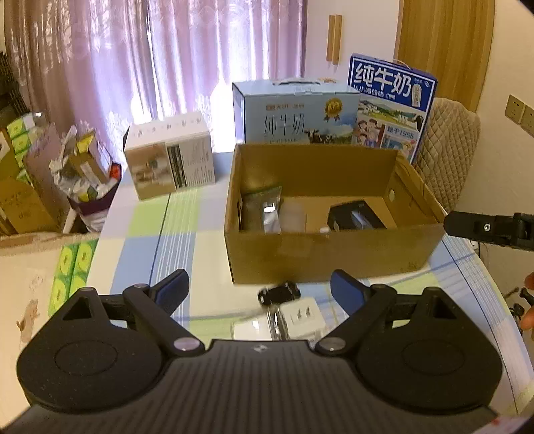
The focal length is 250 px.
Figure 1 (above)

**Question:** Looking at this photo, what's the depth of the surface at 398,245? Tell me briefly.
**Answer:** Estimated at 312 millimetres.

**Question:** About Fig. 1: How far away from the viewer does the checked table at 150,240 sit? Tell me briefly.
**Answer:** 430 millimetres or so.

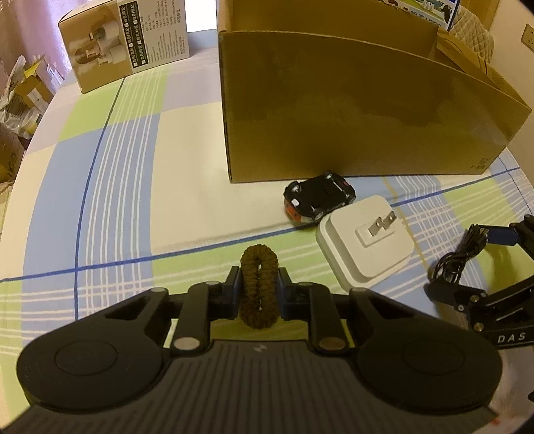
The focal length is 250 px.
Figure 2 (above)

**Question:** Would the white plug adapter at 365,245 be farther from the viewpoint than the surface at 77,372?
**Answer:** yes

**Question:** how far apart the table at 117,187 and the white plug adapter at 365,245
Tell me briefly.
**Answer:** About 208 millimetres.

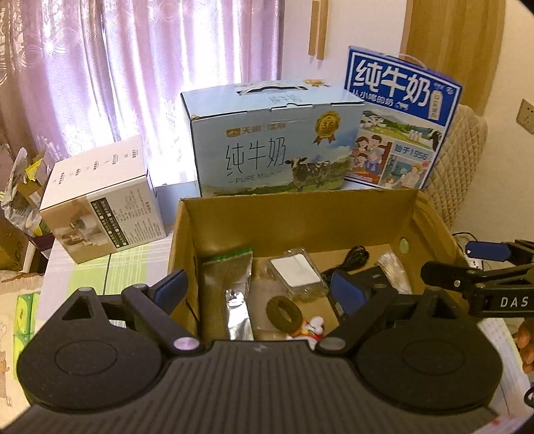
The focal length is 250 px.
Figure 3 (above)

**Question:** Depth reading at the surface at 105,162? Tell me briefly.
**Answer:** Close to 319 millimetres.

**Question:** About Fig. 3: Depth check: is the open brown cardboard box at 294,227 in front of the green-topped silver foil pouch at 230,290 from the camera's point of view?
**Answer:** no

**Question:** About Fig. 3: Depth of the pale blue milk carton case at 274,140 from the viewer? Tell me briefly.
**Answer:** 334 millimetres, roughly.

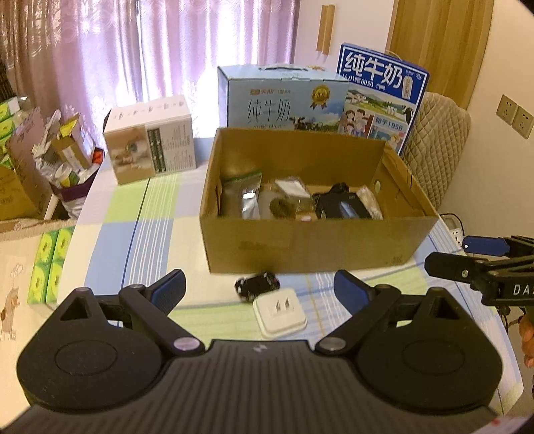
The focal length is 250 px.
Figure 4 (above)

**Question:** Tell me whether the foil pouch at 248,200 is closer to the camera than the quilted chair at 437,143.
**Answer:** yes

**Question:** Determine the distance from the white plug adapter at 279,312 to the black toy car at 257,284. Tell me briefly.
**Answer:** approx 55 millimetres

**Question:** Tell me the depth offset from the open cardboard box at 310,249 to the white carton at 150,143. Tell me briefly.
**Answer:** 119 millimetres, approximately.

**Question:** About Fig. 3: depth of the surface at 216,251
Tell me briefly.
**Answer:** About 345 millimetres from the camera.

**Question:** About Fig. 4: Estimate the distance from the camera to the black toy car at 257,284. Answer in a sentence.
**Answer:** It's 333 millimetres away.

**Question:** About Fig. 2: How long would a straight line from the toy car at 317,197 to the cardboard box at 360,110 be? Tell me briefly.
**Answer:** ~69 millimetres

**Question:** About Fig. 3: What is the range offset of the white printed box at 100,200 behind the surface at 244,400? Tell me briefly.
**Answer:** 246 millimetres, approximately.

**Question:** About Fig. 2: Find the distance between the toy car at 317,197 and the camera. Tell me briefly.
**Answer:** 177 millimetres.

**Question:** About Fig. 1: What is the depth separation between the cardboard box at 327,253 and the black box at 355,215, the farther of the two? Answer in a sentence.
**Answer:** The gap is 103 millimetres.

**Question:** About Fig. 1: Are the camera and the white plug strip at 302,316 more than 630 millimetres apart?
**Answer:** no

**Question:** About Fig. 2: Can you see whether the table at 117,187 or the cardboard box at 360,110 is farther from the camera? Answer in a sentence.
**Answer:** The table, it's more distant.

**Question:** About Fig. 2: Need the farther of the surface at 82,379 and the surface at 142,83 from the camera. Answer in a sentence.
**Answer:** The surface at 142,83 sits farther back.

